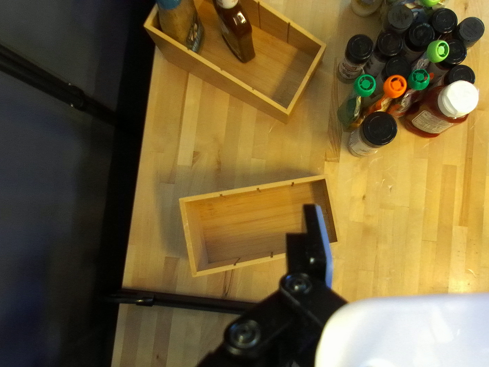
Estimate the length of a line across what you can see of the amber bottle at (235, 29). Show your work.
Actual span ≈ 5.2 cm
Edges: (222, 33), (251, 25)
Span in pixels = √((251 − 222)² + (33 − 25)²) = 30 px
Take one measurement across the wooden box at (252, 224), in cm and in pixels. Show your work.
Actual span ≈ 26.2 cm
Edges: (185, 237), (331, 211)
Span in pixels = √((331 − 185)² + (237 − 211)²) = 148 px
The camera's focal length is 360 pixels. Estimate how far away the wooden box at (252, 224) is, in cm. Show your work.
Depth = focal length × actual span / span in pixels = 360 × 26.2 / 148 = 63.7 cm
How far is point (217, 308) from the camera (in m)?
0.649
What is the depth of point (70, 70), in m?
0.712
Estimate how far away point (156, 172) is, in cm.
68.7
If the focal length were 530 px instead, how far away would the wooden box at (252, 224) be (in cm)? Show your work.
Depth = focal length × actual span / span in pixels = 530 × 26.2 / 148 = 93.8 cm
